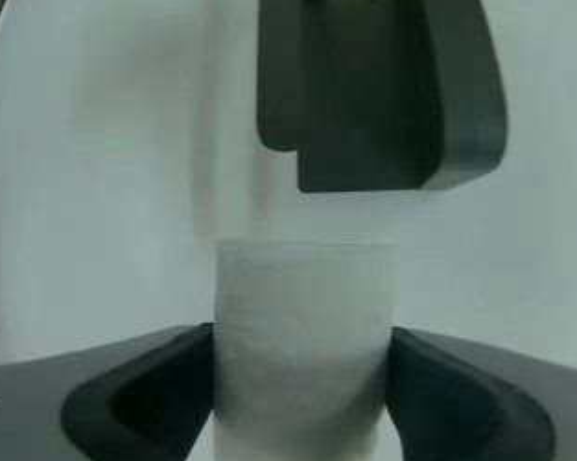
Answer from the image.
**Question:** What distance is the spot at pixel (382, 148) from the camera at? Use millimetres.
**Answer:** 152 millimetres

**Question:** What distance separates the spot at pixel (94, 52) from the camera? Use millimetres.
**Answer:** 262 millimetres

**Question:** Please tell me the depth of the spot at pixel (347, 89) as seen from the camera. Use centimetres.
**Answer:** 15.4 centimetres

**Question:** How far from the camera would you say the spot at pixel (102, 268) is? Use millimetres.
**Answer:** 273 millimetres

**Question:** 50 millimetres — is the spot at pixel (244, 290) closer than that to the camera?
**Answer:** no

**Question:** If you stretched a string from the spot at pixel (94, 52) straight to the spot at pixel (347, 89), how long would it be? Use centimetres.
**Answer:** 32.0 centimetres

